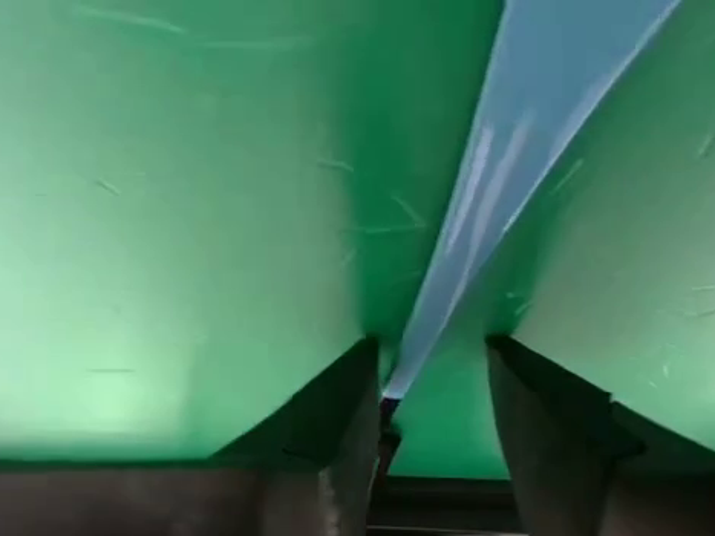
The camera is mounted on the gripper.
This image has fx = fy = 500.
Work out how far left or right the light blue silverware handle near (515, 138) is from the claw. Use centimetres. Return JSON. Use signs: + is left.

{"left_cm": -0.6}

